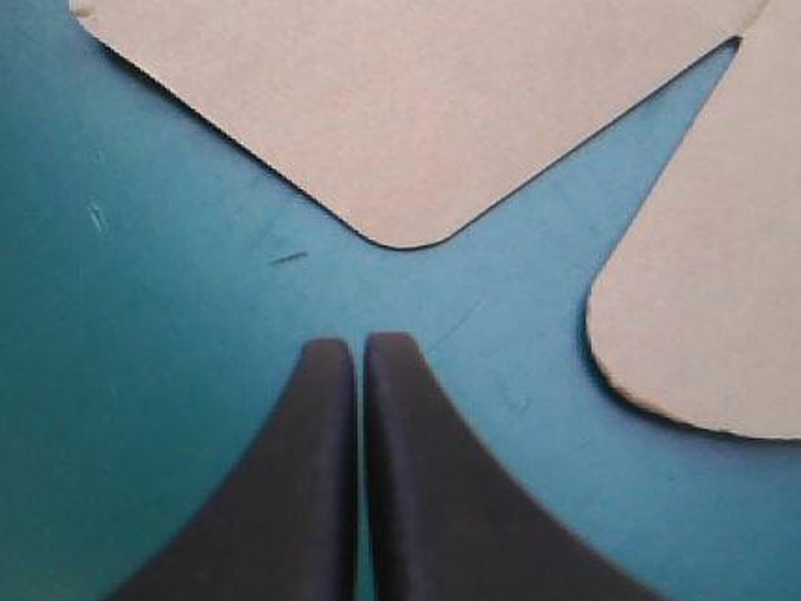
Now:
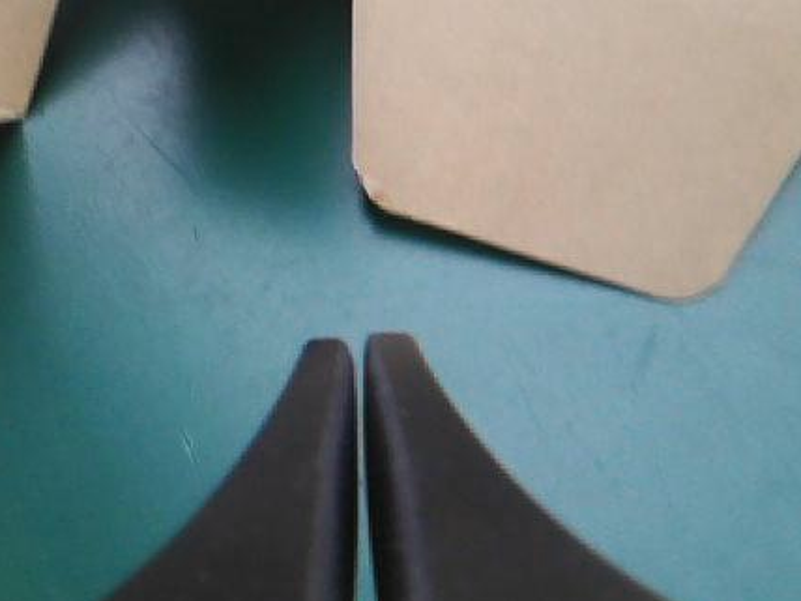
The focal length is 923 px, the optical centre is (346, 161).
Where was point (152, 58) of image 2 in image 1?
out of view
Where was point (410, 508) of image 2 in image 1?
on the gripper
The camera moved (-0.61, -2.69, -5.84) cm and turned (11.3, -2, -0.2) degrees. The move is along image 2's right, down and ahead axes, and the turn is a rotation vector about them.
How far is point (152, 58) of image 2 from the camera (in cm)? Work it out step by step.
Same point in image 1: out of view, so can't triangulate
Estimated depth ≈ 37.1 cm
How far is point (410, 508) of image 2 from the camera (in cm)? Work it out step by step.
Same point in image 1: it moves with the camera, so can't triangulate
Estimated depth ≈ 7.8 cm
